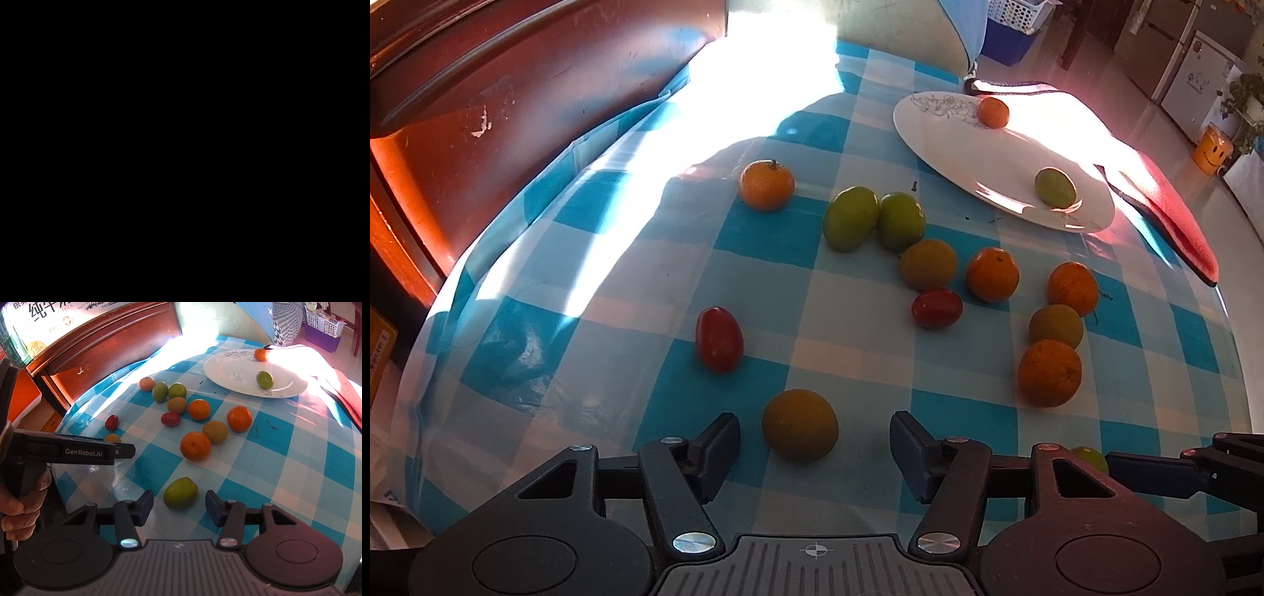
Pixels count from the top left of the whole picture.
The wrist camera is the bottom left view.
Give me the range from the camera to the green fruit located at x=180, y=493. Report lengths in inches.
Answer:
It's roughly 6.1 in from the lens.
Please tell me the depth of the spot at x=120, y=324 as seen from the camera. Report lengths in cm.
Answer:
Its depth is about 31.3 cm.
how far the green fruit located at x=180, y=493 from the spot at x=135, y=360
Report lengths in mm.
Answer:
Best guess: 416 mm.
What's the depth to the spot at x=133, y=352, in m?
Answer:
Somewhere near 0.394 m.
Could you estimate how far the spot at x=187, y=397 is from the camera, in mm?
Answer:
Around 267 mm.
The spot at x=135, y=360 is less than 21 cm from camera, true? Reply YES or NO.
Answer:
NO
